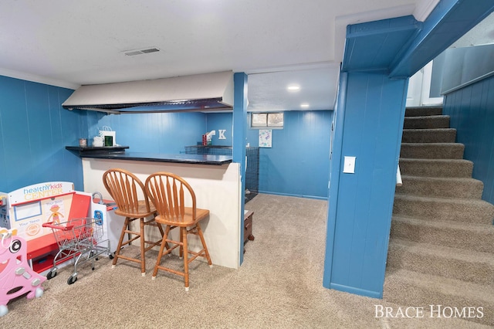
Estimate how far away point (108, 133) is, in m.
2.963
